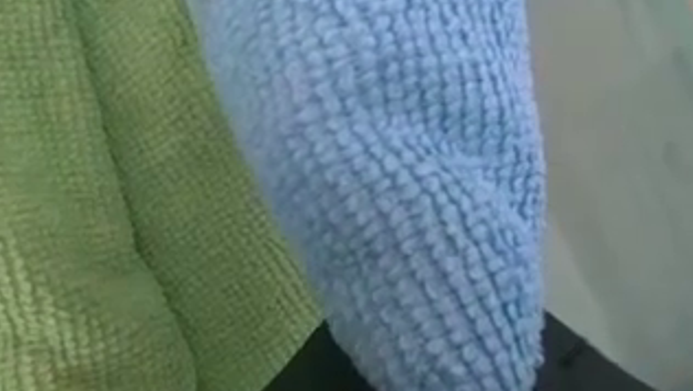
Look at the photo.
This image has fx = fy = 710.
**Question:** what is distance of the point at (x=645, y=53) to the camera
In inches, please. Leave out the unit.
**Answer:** 6.0

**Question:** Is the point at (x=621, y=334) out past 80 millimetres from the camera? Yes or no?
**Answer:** yes

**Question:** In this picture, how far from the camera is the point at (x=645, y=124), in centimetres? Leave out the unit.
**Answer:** 15.5

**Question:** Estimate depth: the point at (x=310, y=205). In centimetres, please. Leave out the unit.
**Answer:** 8.2

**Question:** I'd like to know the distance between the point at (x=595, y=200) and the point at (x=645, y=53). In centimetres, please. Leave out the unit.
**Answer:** 3.4

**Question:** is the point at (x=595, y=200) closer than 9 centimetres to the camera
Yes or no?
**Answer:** no

